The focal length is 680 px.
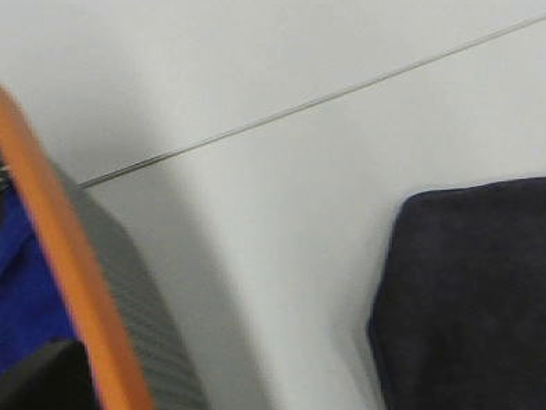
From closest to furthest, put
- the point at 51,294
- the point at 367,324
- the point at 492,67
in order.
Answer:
1. the point at 51,294
2. the point at 367,324
3. the point at 492,67

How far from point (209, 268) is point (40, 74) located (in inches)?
8.48

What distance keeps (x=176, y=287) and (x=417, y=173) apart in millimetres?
184

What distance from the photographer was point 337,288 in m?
0.453

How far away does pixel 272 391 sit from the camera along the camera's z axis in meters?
0.438

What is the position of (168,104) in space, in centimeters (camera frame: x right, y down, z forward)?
(-7.8, -7.6, 52.5)

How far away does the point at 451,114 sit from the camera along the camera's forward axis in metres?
0.480

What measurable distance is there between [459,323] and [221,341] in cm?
15.6

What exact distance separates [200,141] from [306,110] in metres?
0.082

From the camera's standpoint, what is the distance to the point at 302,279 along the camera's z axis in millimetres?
459

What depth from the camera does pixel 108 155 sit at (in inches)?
20.43

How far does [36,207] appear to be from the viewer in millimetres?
291

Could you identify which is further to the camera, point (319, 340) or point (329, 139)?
point (329, 139)

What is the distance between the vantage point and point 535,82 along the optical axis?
0.477 metres

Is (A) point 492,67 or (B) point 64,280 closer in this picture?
(B) point 64,280

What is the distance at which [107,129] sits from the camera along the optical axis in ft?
1.728

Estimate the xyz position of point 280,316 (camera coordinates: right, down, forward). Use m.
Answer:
(0.005, 0.074, 0.453)

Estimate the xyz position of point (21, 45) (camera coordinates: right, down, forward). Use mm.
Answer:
(-199, -128, 568)

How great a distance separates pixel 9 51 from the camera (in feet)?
1.863

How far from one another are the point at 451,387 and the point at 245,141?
8.76 inches

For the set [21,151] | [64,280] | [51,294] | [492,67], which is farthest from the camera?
[492,67]

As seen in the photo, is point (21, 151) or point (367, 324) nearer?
point (21, 151)

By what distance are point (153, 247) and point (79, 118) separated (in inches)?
4.87
